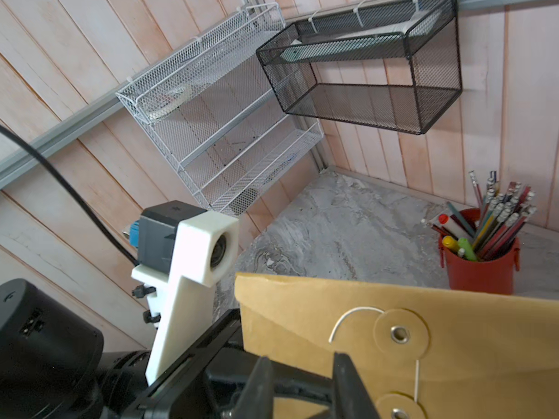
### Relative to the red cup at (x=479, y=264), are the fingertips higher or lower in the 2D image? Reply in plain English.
In the 2D image, the fingertips appear lower than the red cup at (x=479, y=264).

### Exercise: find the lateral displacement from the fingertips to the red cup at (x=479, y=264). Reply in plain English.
The lateral shift required before the jaws line up with the red cup at (x=479, y=264) is 0.231 m to the right.

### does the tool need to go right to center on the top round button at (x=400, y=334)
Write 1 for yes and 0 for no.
1

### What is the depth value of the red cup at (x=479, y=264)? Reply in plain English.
The range from the camera to the red cup at (x=479, y=264) is 0.416 m.

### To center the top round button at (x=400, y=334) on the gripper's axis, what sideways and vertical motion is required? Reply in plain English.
To center the top round button at (x=400, y=334) on the tool axis, the gripper moves 0.041 m to the right and 0.024 m down.

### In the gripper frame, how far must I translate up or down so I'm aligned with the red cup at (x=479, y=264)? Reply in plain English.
The up/down offset of the red cup at (x=479, y=264) from the tool axis, in the gripper's own frame, is 0.173 m down.

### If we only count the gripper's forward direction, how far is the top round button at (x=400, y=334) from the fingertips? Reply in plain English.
The approach depth from the fingertips to the top round button at (x=400, y=334) is about 0.035 m.

